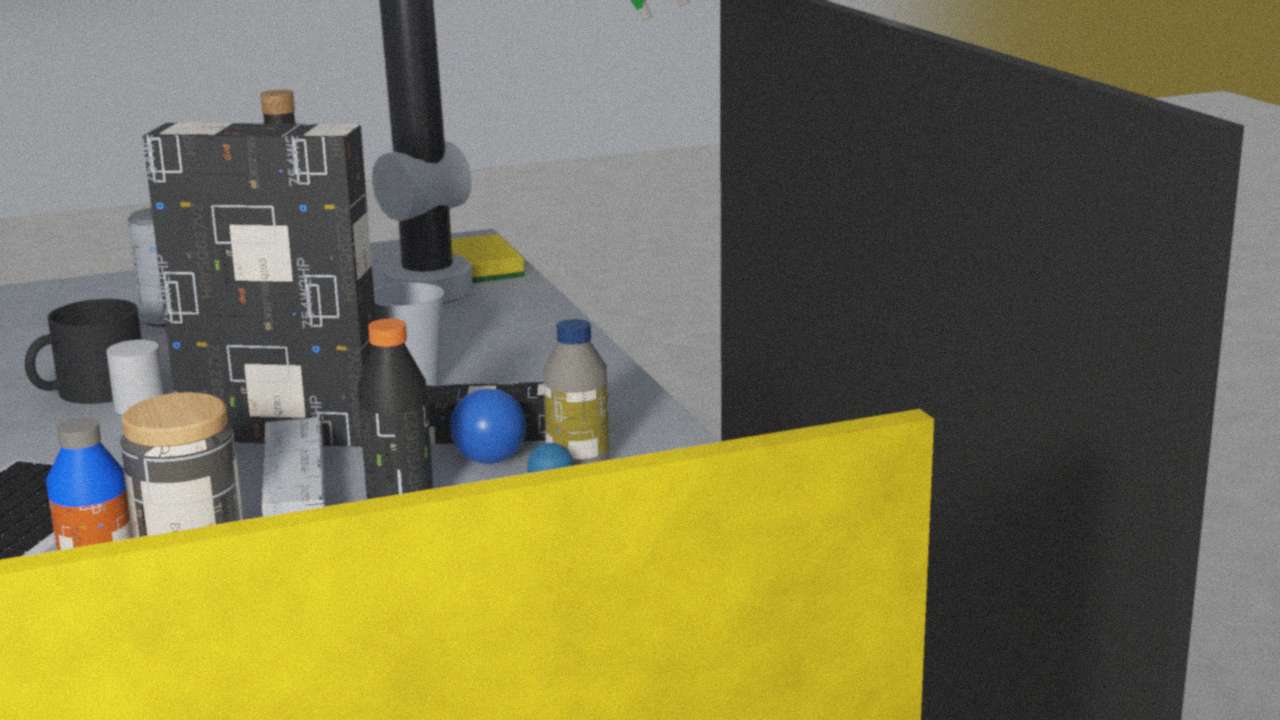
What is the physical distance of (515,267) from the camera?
6.604 feet

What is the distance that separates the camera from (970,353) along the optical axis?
1.748 metres

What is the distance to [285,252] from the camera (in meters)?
1.488

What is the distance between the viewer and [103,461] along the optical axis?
4.125 ft

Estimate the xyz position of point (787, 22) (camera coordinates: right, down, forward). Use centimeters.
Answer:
(17.9, -40.9, 205.5)

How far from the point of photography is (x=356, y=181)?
4.869 feet

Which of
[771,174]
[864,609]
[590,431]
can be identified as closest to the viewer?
[864,609]

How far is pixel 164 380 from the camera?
5.631 ft

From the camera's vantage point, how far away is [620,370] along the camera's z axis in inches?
67.65

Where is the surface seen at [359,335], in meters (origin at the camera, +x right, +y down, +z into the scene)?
(-0.249, -0.022, 1.506)

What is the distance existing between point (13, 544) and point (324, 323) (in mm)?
327

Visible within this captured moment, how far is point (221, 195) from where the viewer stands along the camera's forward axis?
147.7cm

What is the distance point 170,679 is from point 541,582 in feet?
0.786

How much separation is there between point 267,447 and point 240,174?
0.238 metres

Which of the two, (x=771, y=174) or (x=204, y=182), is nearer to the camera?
(x=204, y=182)

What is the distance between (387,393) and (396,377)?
1.5cm

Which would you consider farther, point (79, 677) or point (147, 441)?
point (147, 441)

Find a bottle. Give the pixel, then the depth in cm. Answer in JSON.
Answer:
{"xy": [86, 489], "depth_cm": 124.5}

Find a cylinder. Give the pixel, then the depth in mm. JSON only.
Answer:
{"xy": [134, 373], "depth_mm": 1615}
